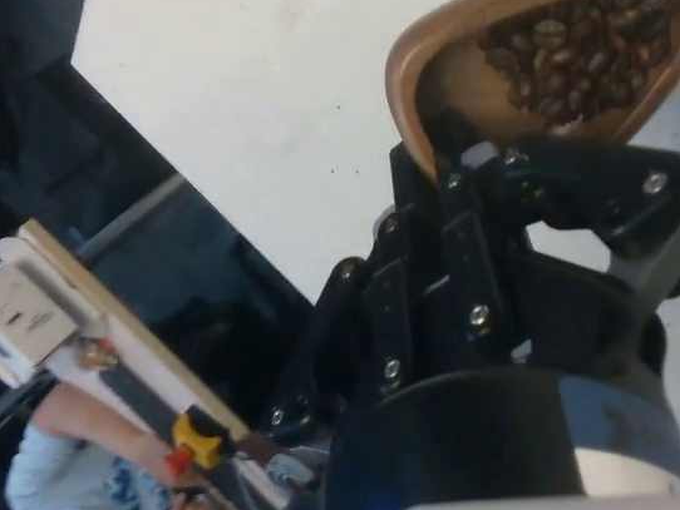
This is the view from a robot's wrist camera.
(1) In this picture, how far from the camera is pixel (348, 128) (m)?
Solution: 0.510
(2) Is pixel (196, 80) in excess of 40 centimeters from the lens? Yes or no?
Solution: Yes.
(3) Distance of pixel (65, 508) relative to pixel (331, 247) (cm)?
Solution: 128.7
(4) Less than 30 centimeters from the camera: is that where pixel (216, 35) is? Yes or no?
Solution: No.
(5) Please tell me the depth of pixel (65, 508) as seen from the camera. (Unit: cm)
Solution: 162.7
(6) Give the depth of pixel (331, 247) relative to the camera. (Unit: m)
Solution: 0.613
